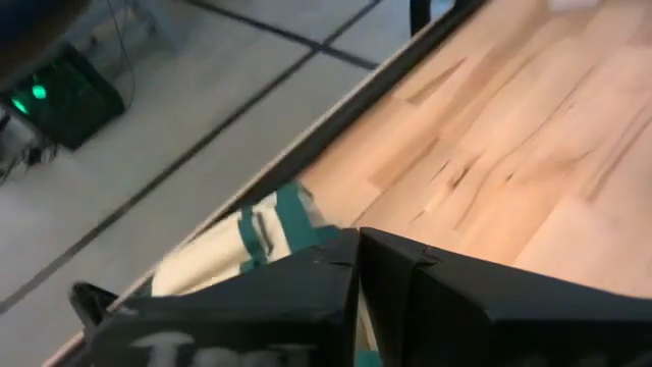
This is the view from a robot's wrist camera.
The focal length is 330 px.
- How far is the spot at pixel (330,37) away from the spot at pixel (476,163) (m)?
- Roughly 2.04 metres.
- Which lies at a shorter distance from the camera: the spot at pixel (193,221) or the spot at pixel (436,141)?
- The spot at pixel (436,141).
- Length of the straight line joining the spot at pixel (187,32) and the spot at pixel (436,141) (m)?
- Roughly 3.06 metres.
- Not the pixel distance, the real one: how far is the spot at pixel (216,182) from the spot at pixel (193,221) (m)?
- Roughly 0.23 metres.
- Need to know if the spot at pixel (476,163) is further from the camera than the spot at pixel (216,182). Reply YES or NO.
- NO.
